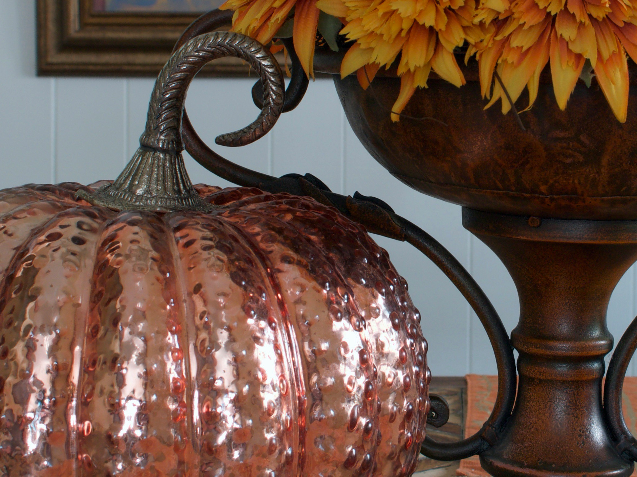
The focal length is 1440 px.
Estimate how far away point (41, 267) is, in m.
0.629
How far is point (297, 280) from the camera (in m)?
0.660
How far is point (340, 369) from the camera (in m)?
0.650
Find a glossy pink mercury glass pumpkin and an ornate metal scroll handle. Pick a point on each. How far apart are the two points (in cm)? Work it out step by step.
Glossy pink mercury glass pumpkin: at (143, 410), depth ≈ 60.8 cm
Ornate metal scroll handle: at (358, 213), depth ≈ 80.9 cm
Difference in the image plane ≈ 10.8 cm
Depth difference = 80.9 − 60.8 = 20.1 cm
Total distance = √(difference in the image plane² + depth difference²) = √(10.8² + 20.1²) = 22.8 cm
